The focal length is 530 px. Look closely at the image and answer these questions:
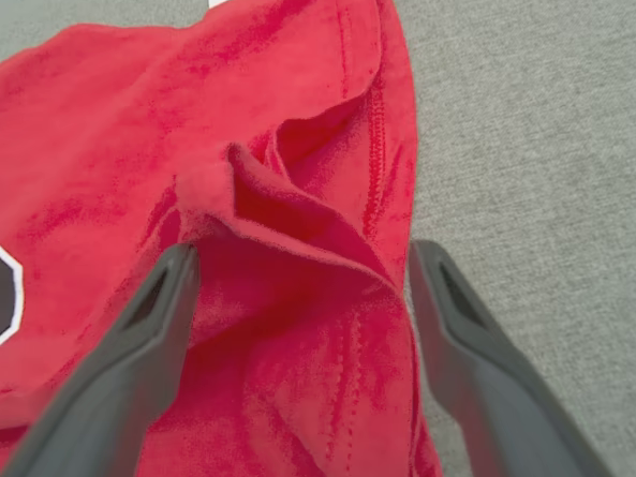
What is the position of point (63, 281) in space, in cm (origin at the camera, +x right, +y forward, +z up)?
(-8.9, 18.2, -1.5)

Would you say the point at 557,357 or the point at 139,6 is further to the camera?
the point at 139,6

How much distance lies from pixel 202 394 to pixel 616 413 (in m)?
0.104

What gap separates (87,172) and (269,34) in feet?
0.312

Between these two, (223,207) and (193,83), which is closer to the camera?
(223,207)

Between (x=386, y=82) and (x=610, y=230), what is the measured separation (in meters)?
0.089

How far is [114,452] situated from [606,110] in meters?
0.171

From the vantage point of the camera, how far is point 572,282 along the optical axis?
14.7 cm

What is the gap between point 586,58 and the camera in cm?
18.5

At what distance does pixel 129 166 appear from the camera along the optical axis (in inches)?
7.82

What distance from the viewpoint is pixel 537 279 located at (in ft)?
0.492

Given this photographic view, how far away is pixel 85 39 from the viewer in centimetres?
24.0

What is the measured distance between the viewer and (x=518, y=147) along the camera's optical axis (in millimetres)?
172

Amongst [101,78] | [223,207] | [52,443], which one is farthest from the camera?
[101,78]

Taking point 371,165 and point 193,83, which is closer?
point 371,165

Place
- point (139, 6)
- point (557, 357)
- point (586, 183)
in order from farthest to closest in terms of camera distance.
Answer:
point (139, 6) → point (586, 183) → point (557, 357)

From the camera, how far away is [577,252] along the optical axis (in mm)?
151

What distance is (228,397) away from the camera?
145 mm

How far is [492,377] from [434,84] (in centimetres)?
14.1

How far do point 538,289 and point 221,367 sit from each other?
0.290ft

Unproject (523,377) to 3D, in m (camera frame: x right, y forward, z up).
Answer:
(0.029, 0.076, -0.019)

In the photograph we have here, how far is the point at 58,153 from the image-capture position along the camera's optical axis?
21.3 centimetres

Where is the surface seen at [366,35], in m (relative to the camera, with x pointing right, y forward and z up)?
(0.019, 0.206, 0.079)
